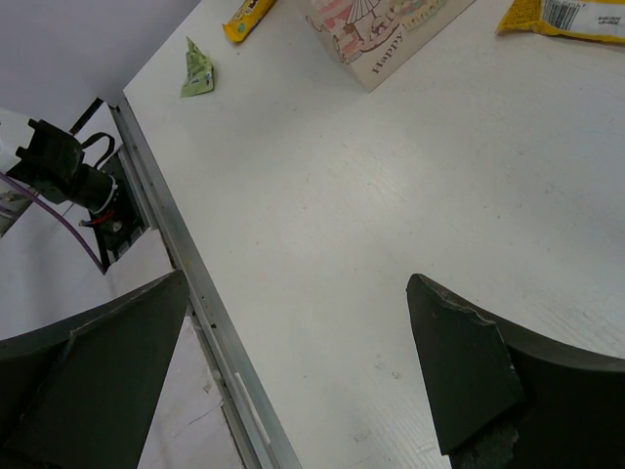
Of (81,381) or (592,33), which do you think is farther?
(592,33)

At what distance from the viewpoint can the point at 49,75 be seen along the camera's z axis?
73.5cm

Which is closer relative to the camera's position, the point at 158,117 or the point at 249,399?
the point at 249,399

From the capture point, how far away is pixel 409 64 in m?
0.404

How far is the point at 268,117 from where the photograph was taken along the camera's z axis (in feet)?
1.622

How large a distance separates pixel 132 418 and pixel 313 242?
284 millimetres

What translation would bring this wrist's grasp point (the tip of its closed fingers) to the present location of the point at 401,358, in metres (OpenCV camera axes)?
(0.075, 0.074, 0.145)

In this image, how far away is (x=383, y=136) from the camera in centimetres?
38.6

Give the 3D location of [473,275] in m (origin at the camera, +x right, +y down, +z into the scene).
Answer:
(0.122, 0.026, 0.291)

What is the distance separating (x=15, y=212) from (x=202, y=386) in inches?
28.64

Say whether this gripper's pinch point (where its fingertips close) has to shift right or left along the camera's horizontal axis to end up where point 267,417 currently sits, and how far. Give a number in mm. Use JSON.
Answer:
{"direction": "left", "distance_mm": 34}

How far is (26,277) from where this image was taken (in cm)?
69.6

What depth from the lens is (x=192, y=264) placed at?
467 mm

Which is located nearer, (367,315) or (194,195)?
(367,315)

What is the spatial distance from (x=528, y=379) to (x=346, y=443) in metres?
0.260

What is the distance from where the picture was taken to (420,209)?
33.4cm

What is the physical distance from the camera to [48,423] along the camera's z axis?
0.236 feet

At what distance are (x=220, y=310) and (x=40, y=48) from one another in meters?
0.659

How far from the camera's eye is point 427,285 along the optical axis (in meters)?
0.129

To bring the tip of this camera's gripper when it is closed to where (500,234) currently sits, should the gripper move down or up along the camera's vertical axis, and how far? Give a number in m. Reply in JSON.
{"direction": "up", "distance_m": 0.021}

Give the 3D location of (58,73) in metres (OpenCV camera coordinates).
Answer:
(-0.498, -0.326, 0.739)

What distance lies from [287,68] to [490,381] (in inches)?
20.07

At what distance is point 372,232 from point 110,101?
737 mm

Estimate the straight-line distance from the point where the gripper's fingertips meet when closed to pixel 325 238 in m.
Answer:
0.227

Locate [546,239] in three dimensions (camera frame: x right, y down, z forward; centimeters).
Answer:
(16.9, 0.0, 27.4)

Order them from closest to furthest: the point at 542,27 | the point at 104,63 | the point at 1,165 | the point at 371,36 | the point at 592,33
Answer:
the point at 592,33, the point at 542,27, the point at 371,36, the point at 1,165, the point at 104,63

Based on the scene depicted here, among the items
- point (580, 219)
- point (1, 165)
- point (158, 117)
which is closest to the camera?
point (580, 219)
